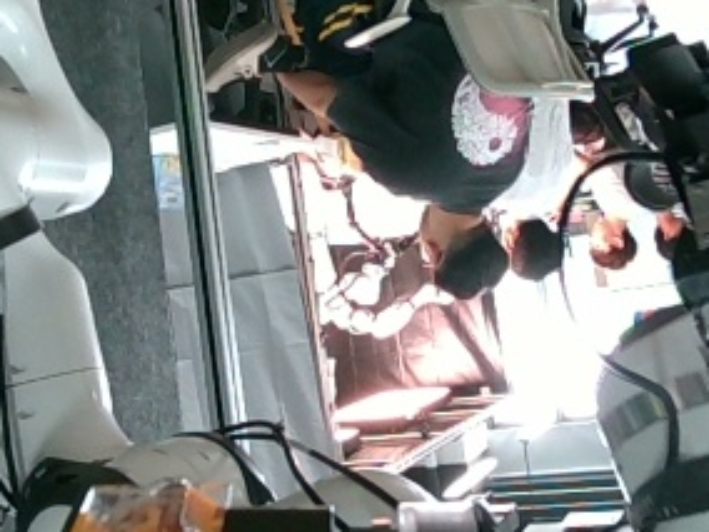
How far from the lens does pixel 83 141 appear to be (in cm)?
83.2

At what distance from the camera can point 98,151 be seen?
2.784ft

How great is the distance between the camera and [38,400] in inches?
28.81

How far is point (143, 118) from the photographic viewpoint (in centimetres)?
154.2

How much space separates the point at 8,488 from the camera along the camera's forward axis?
0.722 meters

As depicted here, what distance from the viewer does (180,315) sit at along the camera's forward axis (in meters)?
1.584

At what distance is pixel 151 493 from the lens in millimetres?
152

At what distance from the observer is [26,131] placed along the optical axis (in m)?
0.771

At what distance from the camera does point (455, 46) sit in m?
2.401
